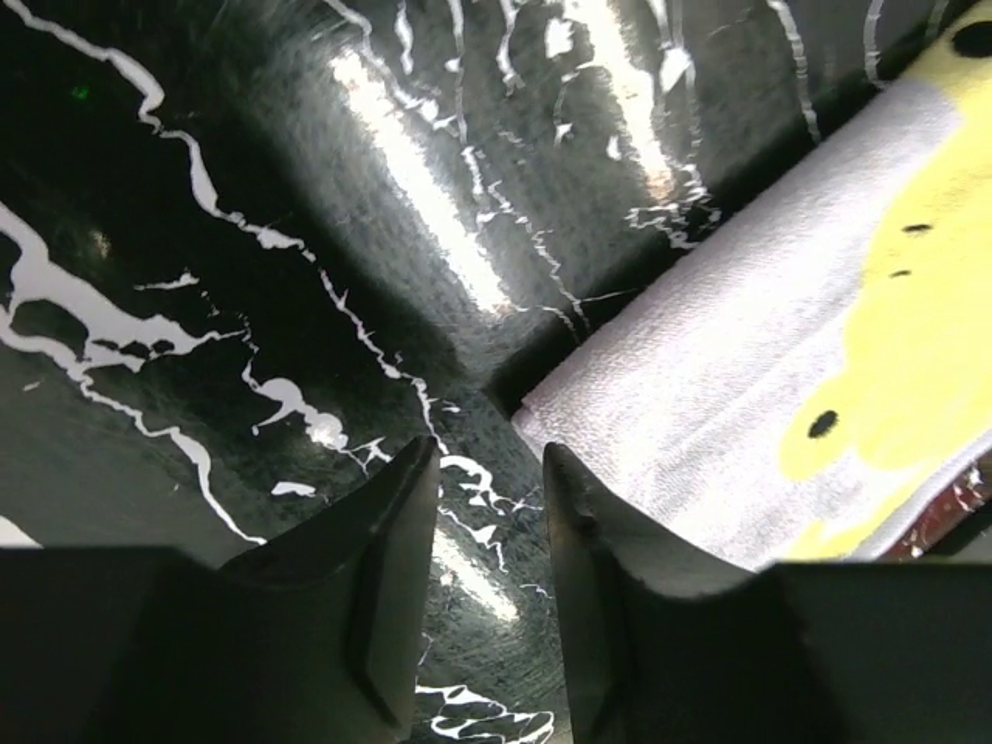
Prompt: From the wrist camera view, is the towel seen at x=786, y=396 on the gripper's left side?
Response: No

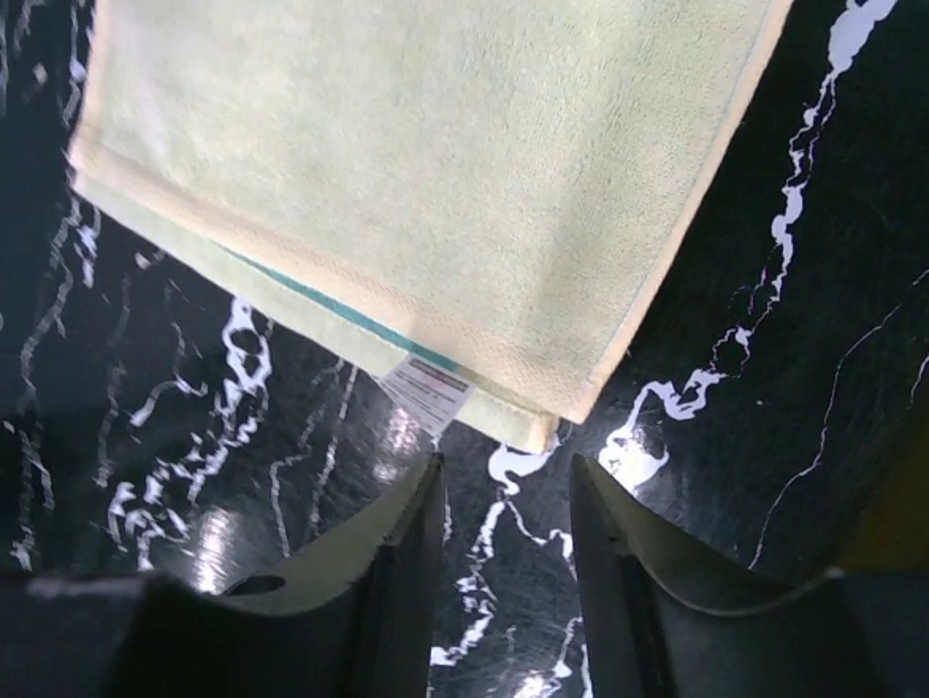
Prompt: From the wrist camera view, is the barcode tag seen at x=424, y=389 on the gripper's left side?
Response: Yes

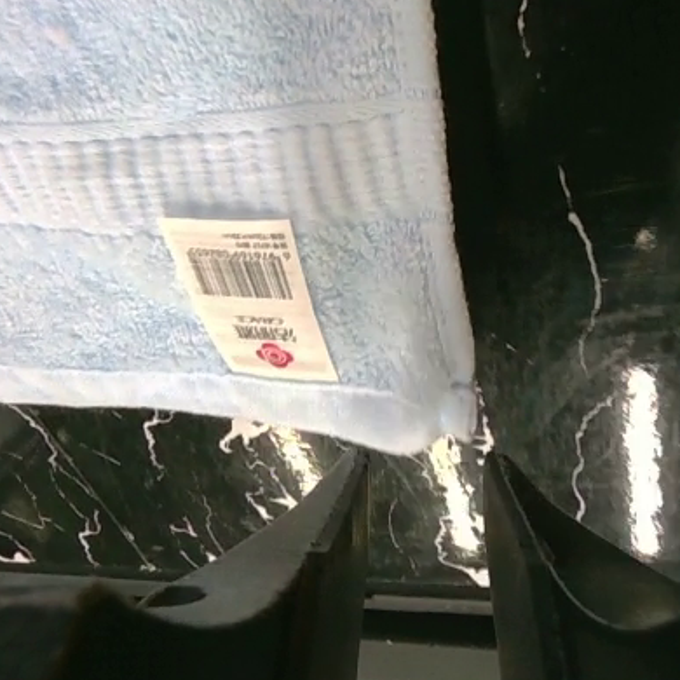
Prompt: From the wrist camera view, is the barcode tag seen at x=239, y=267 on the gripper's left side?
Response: Yes

